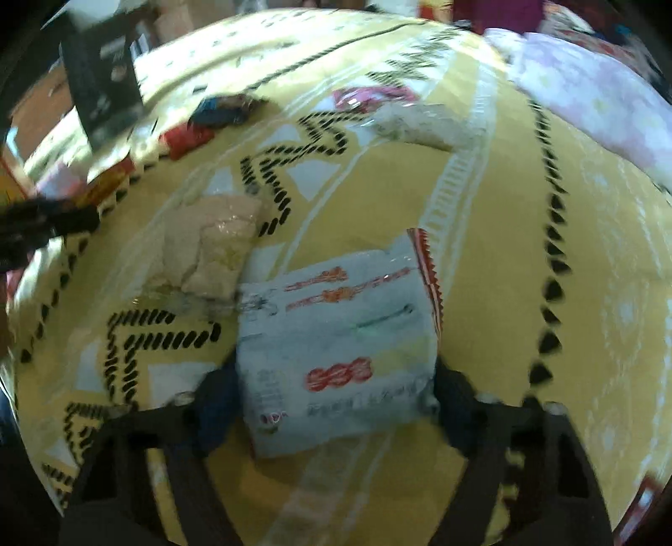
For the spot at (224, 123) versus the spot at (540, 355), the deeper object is the spot at (224, 123).
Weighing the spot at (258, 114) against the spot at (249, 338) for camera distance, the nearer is the spot at (249, 338).
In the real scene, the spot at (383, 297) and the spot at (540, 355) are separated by 0.108 m, point to point.
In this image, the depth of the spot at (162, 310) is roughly 0.123 m.
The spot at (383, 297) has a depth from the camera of 0.107 m.
